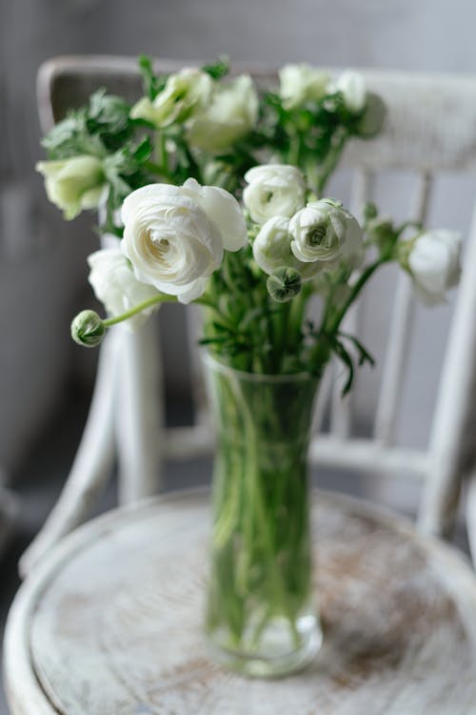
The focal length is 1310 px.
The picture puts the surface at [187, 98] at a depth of 0.841 m.
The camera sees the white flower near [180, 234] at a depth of 0.729 m.
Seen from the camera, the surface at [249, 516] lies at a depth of 0.938 m.
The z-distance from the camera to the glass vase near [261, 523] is 0.935 m.
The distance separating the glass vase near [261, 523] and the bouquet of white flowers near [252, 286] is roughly 0.178 m.
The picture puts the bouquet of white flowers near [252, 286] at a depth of 0.868 m.
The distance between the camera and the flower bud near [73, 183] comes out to 0.853 m.
